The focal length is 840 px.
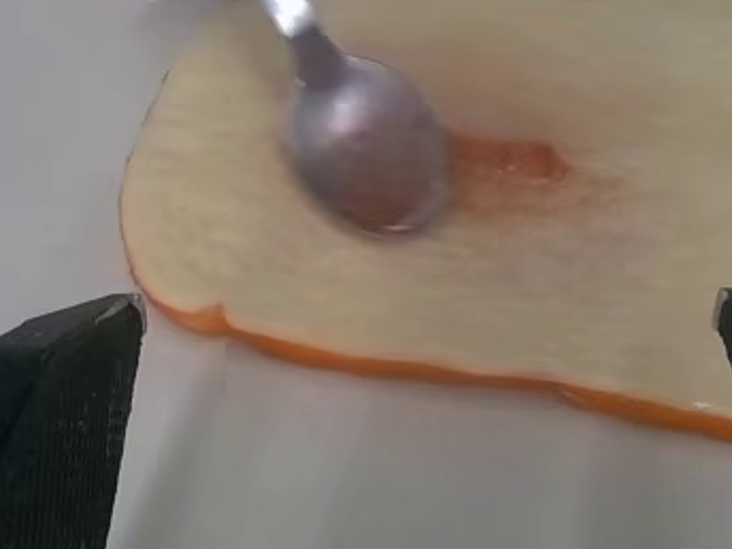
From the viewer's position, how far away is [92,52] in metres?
0.225

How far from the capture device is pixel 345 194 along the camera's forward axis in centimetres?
16.7

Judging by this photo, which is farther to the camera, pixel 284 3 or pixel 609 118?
pixel 609 118

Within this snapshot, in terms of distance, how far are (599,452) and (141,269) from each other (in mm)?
97

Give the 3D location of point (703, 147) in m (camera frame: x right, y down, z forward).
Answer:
(0.072, -0.027, 0.178)

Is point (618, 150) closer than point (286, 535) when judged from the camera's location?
No

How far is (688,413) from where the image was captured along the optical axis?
0.484ft

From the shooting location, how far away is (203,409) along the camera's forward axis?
0.164 meters

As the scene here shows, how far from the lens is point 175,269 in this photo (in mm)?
175

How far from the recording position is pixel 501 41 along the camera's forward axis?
19.7 cm

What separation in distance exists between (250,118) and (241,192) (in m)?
0.021

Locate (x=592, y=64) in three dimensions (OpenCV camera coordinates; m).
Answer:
(0.052, -0.048, 0.191)

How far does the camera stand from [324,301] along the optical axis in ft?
0.548

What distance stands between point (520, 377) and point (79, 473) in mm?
91

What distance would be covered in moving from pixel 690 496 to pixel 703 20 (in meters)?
0.113

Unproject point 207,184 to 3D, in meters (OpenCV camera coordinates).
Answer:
(-0.035, -0.020, 0.185)

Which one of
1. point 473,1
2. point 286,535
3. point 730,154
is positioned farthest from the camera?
point 473,1

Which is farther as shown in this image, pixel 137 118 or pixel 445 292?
pixel 137 118

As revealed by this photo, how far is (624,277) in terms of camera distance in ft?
0.538

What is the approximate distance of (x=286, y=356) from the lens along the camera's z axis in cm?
16.5

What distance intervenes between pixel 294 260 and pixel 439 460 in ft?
0.165

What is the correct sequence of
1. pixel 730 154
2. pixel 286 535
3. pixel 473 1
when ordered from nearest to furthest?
pixel 286 535
pixel 730 154
pixel 473 1

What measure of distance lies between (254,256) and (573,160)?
2.77 inches
